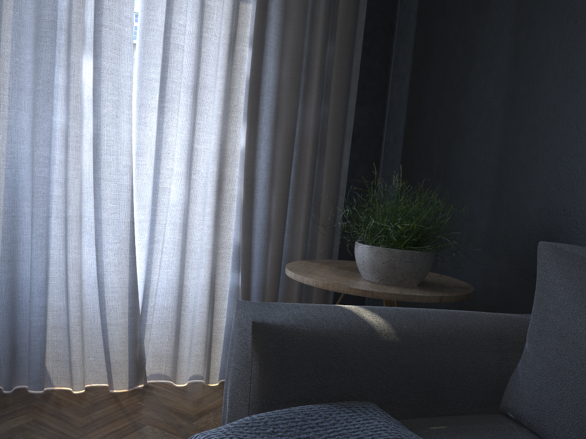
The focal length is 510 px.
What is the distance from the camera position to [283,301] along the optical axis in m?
2.23

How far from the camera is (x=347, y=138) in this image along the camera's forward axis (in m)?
2.26

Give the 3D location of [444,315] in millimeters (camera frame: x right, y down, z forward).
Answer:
(352, 204, 1181)

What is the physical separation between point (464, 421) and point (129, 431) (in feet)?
3.77

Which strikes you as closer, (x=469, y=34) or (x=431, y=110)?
(x=469, y=34)

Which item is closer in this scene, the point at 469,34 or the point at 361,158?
the point at 469,34

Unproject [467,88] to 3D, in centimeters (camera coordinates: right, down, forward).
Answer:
(64, -51, 187)

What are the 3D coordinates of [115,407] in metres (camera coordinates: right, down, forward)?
(-0.65, 0.66, 1.86)

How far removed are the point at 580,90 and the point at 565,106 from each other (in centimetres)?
6

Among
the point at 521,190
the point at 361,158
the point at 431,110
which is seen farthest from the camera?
the point at 361,158

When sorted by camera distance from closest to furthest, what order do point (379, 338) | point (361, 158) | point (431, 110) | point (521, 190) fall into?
point (379, 338), point (521, 190), point (431, 110), point (361, 158)

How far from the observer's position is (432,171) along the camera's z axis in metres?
2.06

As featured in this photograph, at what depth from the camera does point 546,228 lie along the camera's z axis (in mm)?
1460

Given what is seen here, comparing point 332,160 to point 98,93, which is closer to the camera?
point 98,93

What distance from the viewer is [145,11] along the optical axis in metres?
1.96

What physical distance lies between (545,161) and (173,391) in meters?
1.59

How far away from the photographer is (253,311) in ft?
3.56

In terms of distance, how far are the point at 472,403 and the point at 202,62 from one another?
1.57 metres

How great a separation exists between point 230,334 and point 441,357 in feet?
4.17

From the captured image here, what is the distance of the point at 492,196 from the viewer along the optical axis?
1696 millimetres

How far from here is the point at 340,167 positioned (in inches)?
87.7

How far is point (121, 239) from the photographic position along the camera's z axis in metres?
1.97

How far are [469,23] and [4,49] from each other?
1.69m
